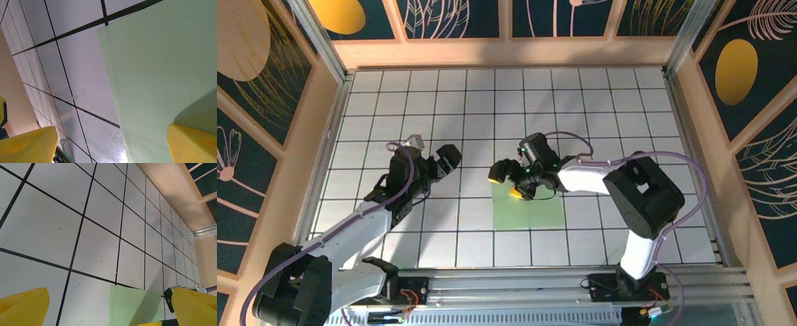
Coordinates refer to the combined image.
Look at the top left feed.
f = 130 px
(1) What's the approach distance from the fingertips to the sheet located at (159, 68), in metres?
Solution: 0.011 m
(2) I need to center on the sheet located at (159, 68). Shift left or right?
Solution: Right
